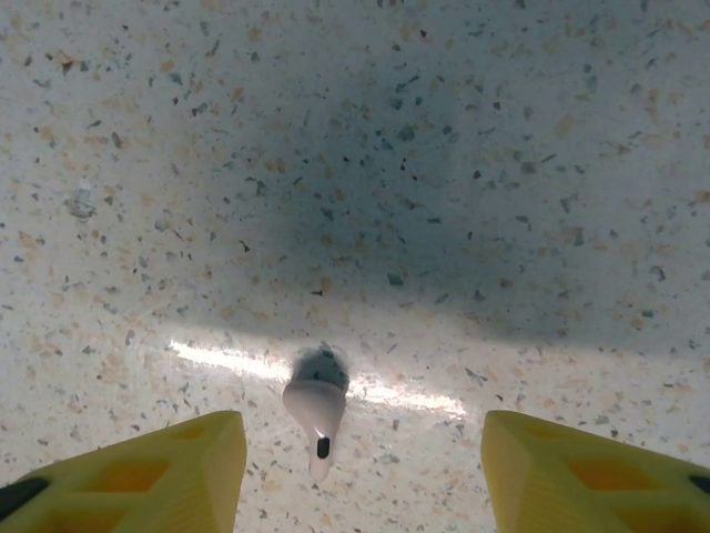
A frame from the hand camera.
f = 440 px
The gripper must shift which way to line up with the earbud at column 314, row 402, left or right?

Left for the earbud at column 314, row 402.

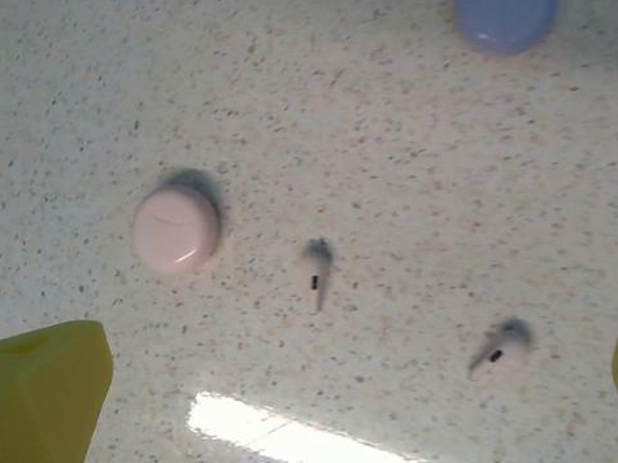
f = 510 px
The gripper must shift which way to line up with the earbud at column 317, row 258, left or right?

Left for the earbud at column 317, row 258.

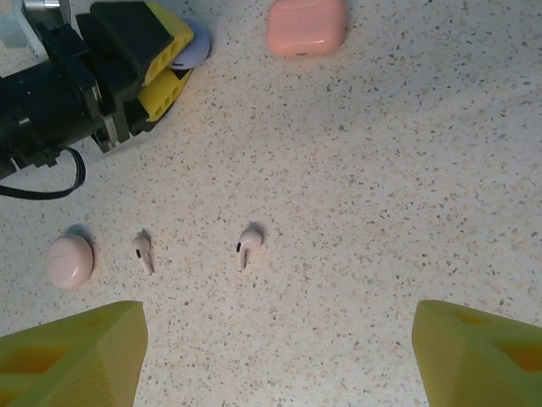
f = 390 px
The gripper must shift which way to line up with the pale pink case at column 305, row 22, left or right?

Right for the pale pink case at column 305, row 22.

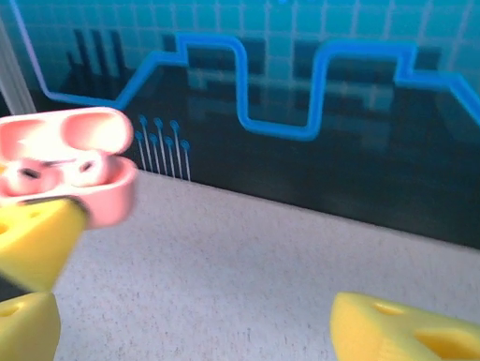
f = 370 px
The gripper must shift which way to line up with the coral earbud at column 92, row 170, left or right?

Left for the coral earbud at column 92, row 170.

